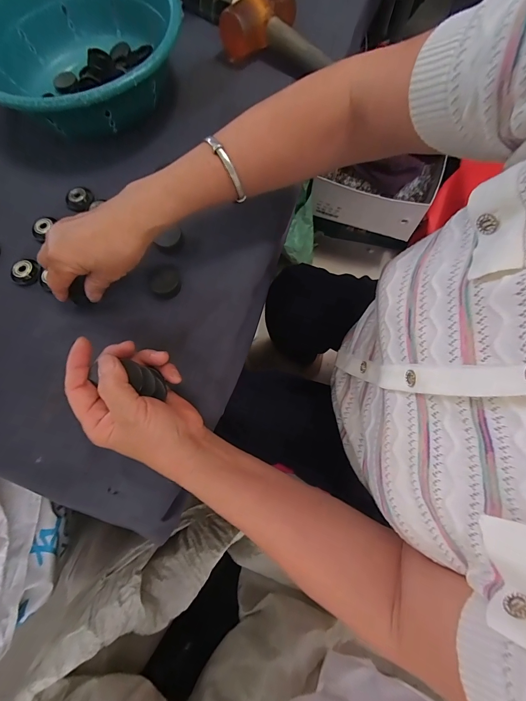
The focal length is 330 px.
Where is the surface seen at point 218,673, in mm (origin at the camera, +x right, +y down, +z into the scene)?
(-56, 395, 410)

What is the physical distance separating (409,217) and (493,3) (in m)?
0.64

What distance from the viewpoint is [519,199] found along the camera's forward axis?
0.19 metres

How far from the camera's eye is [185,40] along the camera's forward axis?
0.50 metres

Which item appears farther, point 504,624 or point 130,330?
point 130,330

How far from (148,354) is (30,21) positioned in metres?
0.54

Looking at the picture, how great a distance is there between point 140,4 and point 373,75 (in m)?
0.40

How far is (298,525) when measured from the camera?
10.40 inches

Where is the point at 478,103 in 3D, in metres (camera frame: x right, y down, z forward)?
(0.125, -0.145, 0.197)

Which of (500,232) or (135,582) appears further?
(135,582)

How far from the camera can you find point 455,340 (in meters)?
0.21

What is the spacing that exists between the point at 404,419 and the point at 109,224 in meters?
0.29

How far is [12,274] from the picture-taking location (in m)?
0.35

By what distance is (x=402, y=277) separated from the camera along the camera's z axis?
0.887ft

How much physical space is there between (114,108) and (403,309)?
422mm

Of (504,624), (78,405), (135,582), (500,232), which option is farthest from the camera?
(135,582)

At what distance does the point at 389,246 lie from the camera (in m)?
0.96

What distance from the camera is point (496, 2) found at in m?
0.18

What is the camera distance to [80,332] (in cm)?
34.1

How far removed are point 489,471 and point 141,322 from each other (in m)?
0.32

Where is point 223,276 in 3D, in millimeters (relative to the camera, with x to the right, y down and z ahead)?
(-46, -83, 364)

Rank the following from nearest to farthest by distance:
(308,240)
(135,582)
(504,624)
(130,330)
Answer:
(504,624) < (130,330) < (135,582) < (308,240)

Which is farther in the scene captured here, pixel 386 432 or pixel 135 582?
pixel 135 582
